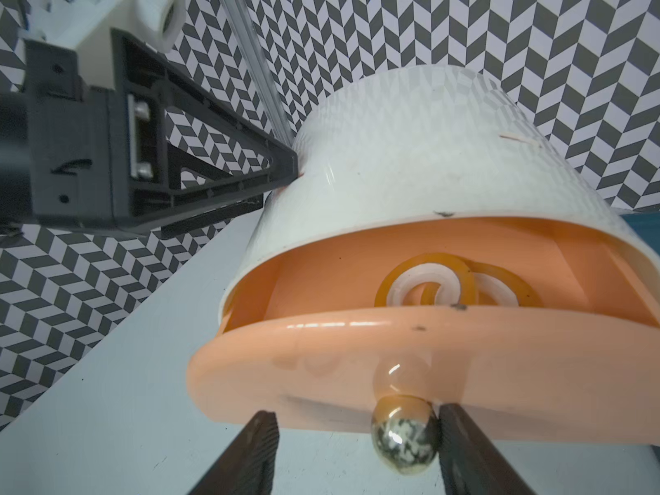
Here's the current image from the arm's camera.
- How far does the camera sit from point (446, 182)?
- Depth: 11 centimetres.
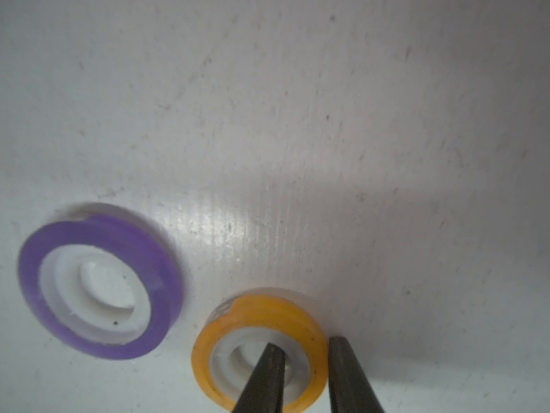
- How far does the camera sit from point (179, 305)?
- Depth: 9 centimetres.
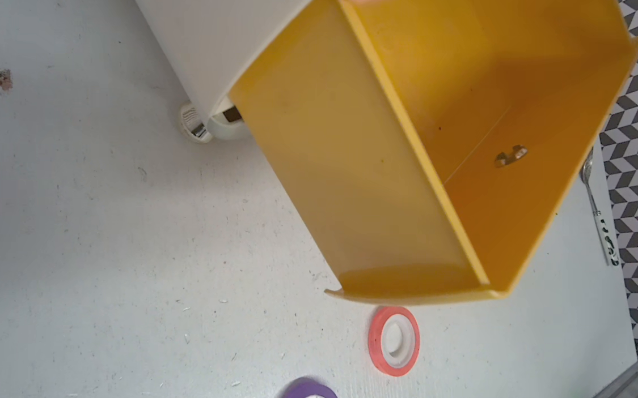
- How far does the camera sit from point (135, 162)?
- Depth: 22 centimetres.
